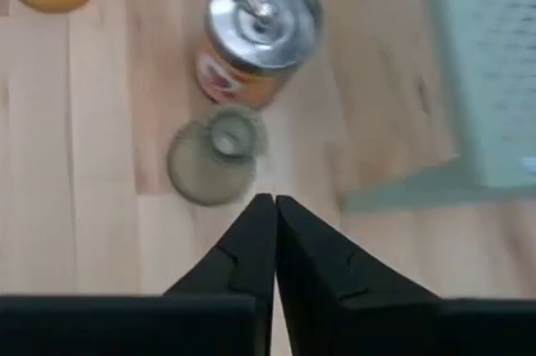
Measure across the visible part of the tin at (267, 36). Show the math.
Physical size ≈ 7.0 cm
Endpoints: (205, 25), (317, 46)
Size in pixels = sqrt((317 - 205)^2 + (46 - 25)^2) = 114 px
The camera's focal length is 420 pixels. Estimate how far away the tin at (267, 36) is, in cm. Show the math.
Depth = focal length * physical size / size in pixels = 420 * 7.0 / 114 = 25.8 cm
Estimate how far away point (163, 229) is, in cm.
30.0
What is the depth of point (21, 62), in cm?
31.0
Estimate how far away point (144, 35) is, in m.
0.33
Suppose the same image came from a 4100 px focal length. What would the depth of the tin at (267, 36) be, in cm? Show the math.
Depth = focal length * physical size / size in pixels = 4100 * 7.0 / 114 = 251.8 cm
